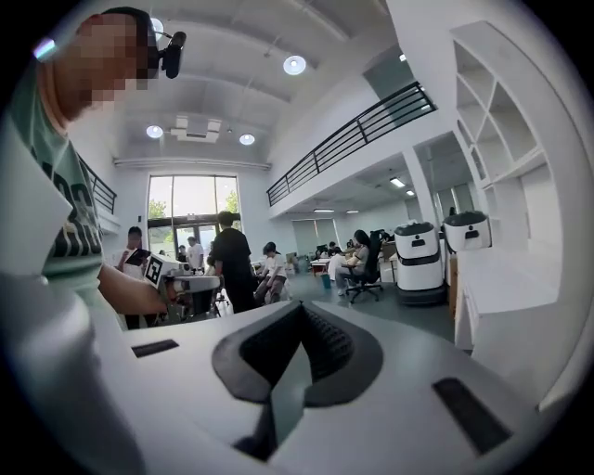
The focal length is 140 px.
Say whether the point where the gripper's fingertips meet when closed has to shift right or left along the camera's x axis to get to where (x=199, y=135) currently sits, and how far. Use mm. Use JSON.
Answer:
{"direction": "left", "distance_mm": 3042}

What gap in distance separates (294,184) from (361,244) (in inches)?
129.58

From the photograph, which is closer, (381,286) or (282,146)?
(381,286)

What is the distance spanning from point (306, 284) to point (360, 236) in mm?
2283

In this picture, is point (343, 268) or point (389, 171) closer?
point (343, 268)

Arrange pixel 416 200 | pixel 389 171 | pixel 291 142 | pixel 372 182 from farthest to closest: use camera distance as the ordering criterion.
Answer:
1. pixel 416 200
2. pixel 291 142
3. pixel 372 182
4. pixel 389 171

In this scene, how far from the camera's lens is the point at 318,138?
11.780ft

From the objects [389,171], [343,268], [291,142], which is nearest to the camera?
[343,268]

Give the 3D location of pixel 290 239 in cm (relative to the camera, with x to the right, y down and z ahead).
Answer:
(-44.3, 34.1, 673.1)

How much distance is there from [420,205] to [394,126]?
5.582ft

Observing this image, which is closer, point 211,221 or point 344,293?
point 344,293

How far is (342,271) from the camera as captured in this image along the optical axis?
2363mm

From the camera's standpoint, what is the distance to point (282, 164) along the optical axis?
5162 mm

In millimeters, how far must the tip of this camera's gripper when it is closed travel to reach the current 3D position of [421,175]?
2846

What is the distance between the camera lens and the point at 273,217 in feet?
20.062

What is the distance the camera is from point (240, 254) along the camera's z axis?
1750 millimetres

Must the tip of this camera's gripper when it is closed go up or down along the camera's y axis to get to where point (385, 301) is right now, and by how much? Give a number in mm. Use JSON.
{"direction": "down", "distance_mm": 1006}

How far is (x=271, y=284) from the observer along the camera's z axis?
2.520 meters

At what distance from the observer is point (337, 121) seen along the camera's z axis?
302.8cm

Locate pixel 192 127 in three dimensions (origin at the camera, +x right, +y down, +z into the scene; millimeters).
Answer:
(-3216, -3151, 2967)

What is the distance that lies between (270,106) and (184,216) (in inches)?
204.26

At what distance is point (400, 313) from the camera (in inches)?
55.53

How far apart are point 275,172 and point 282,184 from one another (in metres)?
0.825

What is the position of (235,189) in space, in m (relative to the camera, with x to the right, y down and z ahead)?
(-2.862, -1.902, 5.713)

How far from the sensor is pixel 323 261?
4200 millimetres

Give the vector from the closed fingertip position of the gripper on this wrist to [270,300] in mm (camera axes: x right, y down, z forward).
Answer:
(-527, 1164, 2246)

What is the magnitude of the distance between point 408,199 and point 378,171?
4.114 m
